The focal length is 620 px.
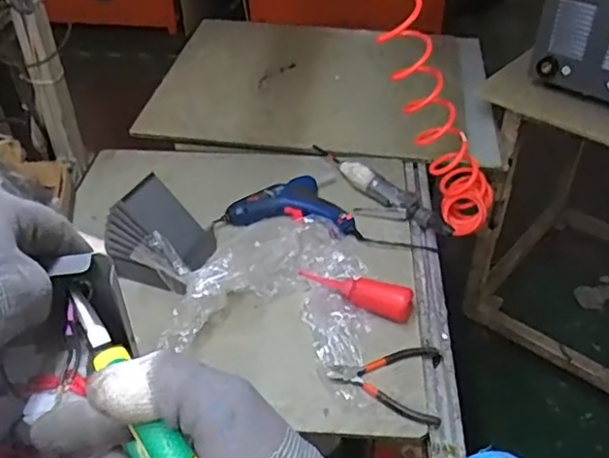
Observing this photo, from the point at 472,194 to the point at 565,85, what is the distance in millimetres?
467

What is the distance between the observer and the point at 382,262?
39.51 inches

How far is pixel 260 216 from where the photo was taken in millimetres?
1088

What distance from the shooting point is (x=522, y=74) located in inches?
55.32

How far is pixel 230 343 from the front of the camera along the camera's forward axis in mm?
878

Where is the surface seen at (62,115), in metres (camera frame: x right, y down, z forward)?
(-0.441, -0.206, 1.123)

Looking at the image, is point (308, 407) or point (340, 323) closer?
point (308, 407)

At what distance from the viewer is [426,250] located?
1.032 m

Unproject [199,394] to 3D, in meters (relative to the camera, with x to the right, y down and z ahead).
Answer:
(-0.039, 0.062, 0.230)

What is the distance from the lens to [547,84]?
1369 mm

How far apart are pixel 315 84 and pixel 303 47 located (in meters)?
0.207

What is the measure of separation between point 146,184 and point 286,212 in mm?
245

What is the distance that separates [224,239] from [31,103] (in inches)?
17.39

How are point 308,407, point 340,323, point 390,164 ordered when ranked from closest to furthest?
point 308,407, point 340,323, point 390,164

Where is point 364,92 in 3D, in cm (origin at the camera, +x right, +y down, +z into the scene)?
(14.8, -33.7, 152.7)

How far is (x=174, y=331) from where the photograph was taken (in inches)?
33.22

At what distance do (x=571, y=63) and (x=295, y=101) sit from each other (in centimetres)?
62.3

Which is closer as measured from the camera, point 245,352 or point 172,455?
point 172,455

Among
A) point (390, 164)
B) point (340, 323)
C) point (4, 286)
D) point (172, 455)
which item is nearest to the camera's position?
point (172, 455)

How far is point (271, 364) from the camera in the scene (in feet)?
2.788

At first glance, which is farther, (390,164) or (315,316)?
(390,164)

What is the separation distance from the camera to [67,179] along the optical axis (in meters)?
1.103

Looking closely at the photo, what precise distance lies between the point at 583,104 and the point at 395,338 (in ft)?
2.499
